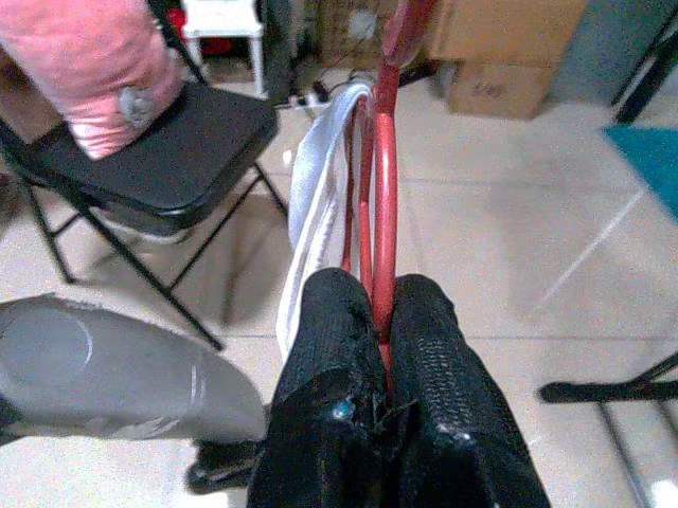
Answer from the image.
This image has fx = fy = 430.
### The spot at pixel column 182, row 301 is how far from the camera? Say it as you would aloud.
One hundred three centimetres.

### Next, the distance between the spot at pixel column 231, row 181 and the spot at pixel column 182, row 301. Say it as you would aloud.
Thirty-seven centimetres.

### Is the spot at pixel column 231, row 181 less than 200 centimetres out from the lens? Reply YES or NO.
YES.

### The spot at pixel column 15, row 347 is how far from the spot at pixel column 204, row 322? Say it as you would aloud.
Seventy-five centimetres.

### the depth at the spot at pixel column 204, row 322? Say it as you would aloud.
Ninety-nine centimetres.

